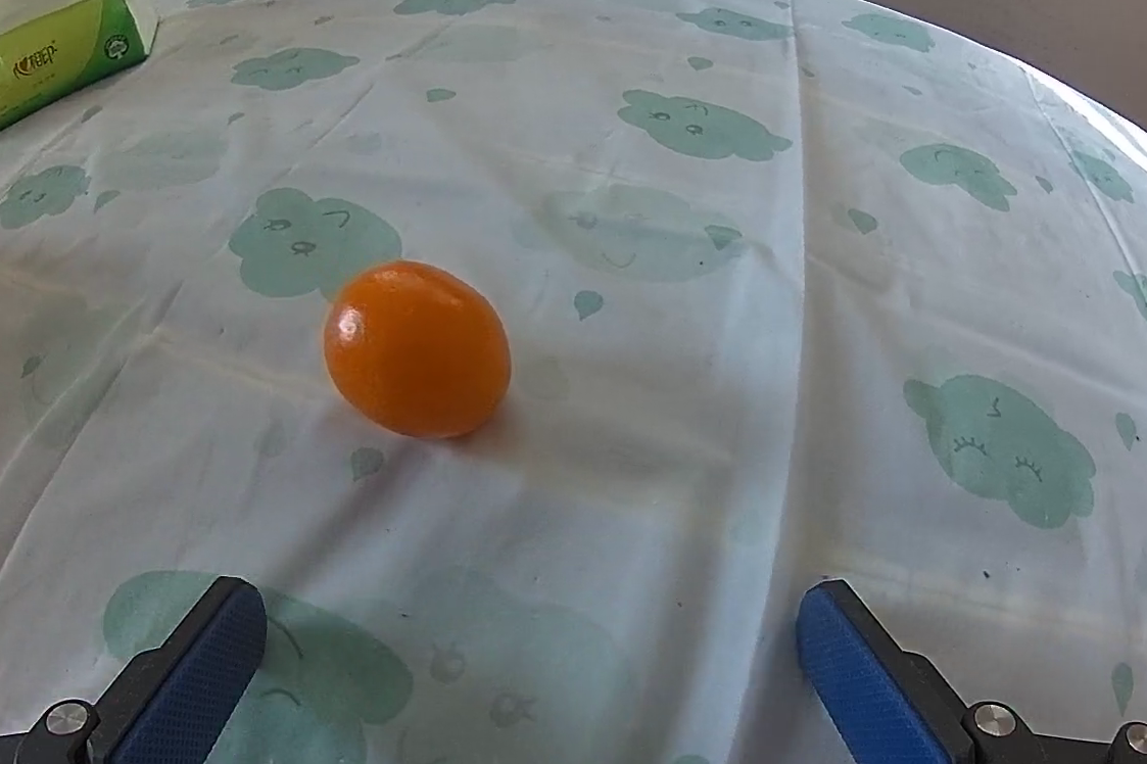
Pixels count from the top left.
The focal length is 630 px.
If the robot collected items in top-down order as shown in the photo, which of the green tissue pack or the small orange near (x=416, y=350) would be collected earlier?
the green tissue pack
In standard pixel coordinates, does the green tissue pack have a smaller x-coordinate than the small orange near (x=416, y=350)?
yes
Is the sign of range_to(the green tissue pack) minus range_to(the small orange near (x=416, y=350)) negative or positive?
positive
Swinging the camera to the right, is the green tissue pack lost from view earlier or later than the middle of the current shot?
earlier
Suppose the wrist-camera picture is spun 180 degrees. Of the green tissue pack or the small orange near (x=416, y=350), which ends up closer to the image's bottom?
the green tissue pack
